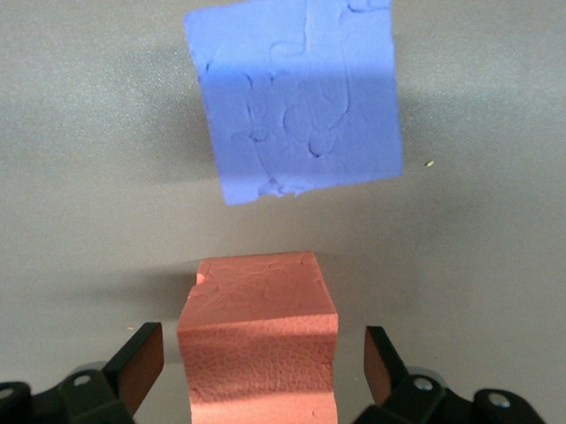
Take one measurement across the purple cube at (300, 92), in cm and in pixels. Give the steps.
Real size ≈ 6.1 cm
Endpoints: (204, 109), (395, 77)
Apparent size = √((395 - 204)² + (109 - 77)²) = 194 px
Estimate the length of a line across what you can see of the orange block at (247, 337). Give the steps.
Real size ≈ 5.9 cm
Endpoints: (178, 337), (337, 337)
Apparent size = 337 - 178 = 159 px
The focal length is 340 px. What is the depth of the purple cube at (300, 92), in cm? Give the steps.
Distance = focal length × real size / apparent size = 340 × 6.1 / 194 = 10.7 cm
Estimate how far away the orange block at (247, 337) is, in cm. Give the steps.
Distance = focal length × real size / apparent size = 340 × 5.9 / 159 = 12.6 cm
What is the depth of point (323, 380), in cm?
13.4
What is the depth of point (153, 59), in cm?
15.1
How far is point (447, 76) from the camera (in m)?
0.165
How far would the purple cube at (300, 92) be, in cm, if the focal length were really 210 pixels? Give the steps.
Distance = focal length × real size / apparent size = 210 × 6.1 / 194 = 6.6 cm
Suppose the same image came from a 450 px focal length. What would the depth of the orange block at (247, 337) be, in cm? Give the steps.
Distance = focal length × real size / apparent size = 450 × 5.9 / 159 = 16.7 cm
